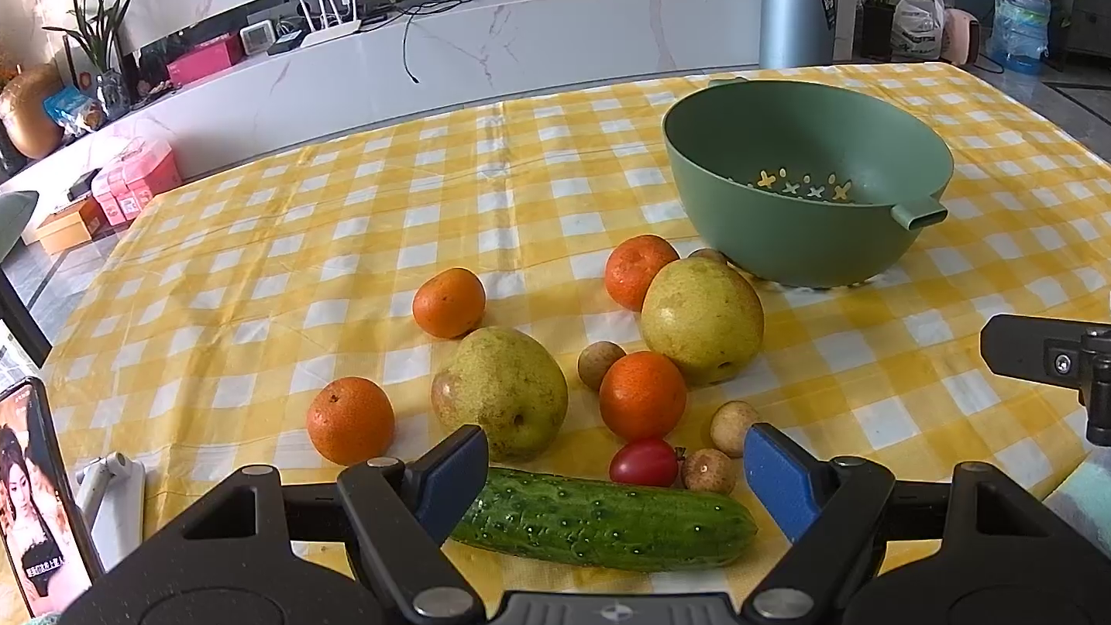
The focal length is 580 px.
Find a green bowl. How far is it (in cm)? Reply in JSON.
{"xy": [865, 180], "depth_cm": 42.5}
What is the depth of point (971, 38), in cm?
185.5
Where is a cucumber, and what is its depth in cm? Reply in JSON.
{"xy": [584, 523], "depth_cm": 21.1}
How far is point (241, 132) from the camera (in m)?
1.554
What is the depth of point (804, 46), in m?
1.611
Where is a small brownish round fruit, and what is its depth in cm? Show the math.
Position in the image: (597, 358)
Endpoints: (582, 382), (611, 342)
Size in pixels = √((611 − 582)² + (382 − 342)²) = 49 px
True size ≈ 2.6 cm
Distance from the camera = focal length × true size ÷ size in pixels = 580 × 2.6 ÷ 49 = 30.8 cm
